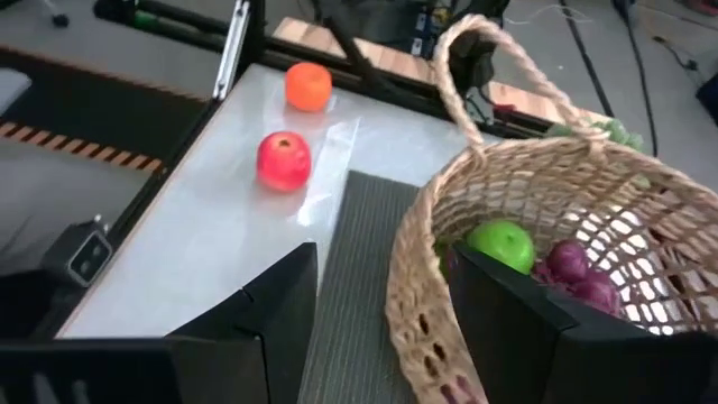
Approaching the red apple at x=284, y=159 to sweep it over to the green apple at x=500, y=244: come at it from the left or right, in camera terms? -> left
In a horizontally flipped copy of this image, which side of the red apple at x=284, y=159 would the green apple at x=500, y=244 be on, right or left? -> left
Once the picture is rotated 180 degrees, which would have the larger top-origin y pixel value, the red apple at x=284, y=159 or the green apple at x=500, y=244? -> the red apple
